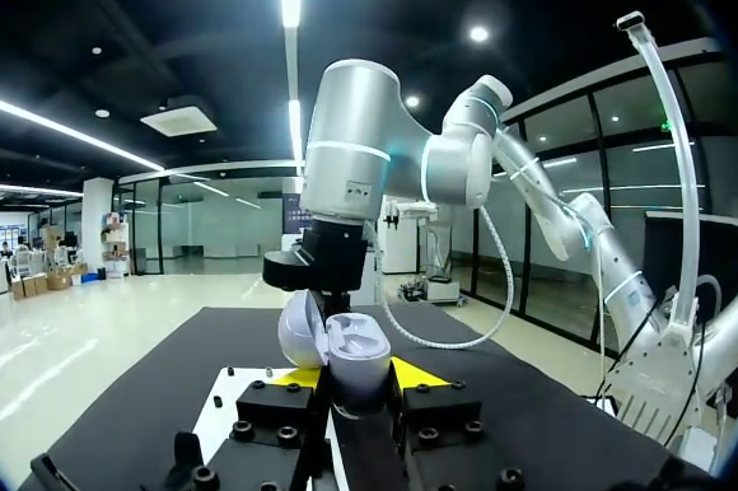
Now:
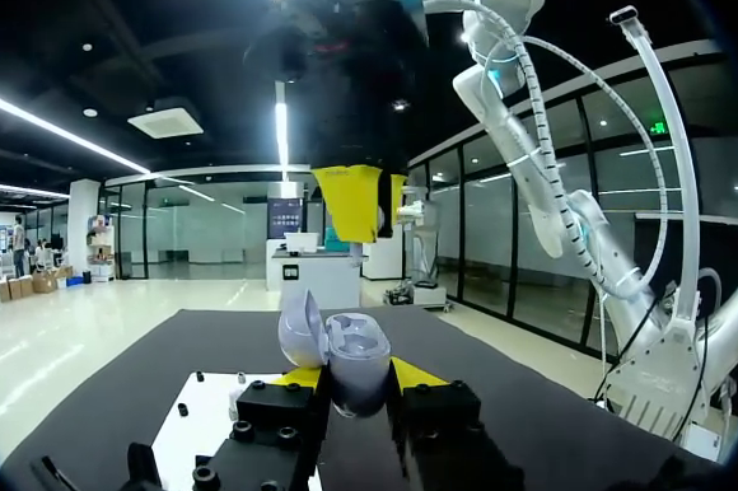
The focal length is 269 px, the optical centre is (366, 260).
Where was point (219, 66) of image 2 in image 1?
[231, 65]
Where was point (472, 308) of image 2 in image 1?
[485, 303]
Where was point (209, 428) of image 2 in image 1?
hidden
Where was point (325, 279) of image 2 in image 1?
hidden
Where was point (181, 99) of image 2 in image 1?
[194, 98]
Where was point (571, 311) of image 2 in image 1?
[583, 306]
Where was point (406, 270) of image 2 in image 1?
[420, 264]
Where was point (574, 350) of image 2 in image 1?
[583, 346]
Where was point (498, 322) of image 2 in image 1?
[510, 317]
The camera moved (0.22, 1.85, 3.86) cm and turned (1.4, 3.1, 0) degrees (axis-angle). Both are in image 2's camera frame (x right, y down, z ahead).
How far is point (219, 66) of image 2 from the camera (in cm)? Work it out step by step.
In image 1: (231, 65)
Lens distortion: too large to triangulate
Depth ≈ 197.0 cm
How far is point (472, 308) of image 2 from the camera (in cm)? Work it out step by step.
In image 1: (485, 303)
Lens distortion: too large to triangulate
Depth ≈ 303.6 cm
